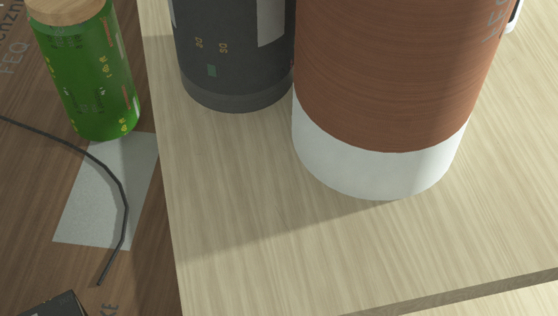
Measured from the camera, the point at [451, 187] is 12.4 inches away.
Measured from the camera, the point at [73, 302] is 15.0 inches away.
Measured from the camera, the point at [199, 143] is 13.0 inches away.
